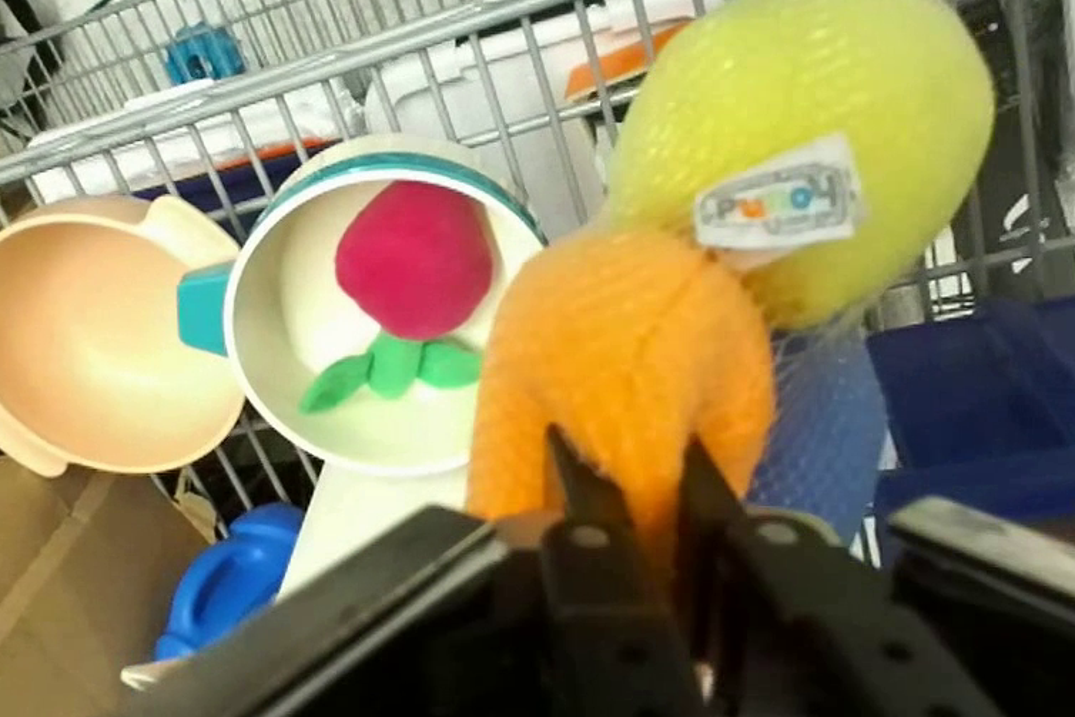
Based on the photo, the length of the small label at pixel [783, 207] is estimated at 26 millimetres.
